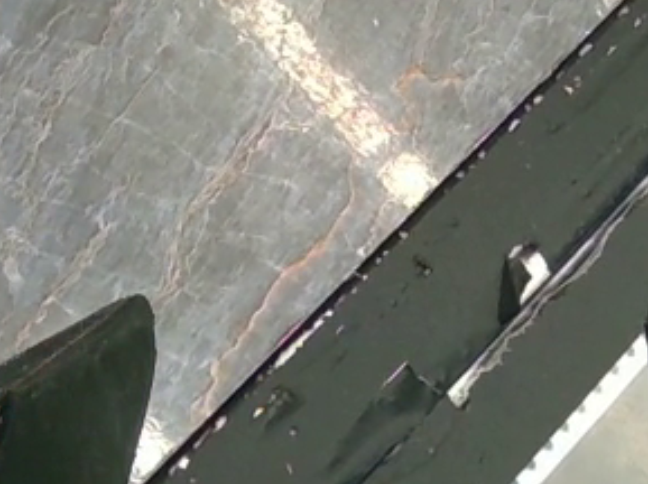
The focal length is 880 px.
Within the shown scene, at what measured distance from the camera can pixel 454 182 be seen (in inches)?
13.25

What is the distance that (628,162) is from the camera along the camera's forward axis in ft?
1.17

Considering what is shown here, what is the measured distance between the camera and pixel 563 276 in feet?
1.17

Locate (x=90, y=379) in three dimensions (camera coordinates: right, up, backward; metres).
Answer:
(-0.031, -0.019, -0.123)

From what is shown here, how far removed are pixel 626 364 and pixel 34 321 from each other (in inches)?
9.46

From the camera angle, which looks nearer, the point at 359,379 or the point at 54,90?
the point at 54,90

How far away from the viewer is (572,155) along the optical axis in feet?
1.15

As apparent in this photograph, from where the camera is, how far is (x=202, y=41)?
0.977 feet

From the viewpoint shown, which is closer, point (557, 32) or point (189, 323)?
point (189, 323)

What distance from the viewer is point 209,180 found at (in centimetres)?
30.8

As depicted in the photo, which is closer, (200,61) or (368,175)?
(200,61)

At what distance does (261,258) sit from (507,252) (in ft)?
0.33

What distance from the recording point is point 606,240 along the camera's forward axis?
0.36 metres

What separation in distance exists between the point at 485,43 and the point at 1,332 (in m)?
0.20

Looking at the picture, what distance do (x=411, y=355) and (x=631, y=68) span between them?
0.487 feet

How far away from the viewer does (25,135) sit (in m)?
0.29

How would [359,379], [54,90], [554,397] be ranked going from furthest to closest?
[554,397]
[359,379]
[54,90]

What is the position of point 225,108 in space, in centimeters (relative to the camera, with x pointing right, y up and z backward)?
(-3.3, 4.6, -30.5)

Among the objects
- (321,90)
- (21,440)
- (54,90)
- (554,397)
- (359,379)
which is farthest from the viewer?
(554,397)

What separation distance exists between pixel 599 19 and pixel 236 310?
0.18 metres

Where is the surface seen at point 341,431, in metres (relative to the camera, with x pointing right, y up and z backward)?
(0.007, -0.072, -0.339)

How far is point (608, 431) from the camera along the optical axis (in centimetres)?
37.9

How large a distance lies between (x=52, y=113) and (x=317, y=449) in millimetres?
154
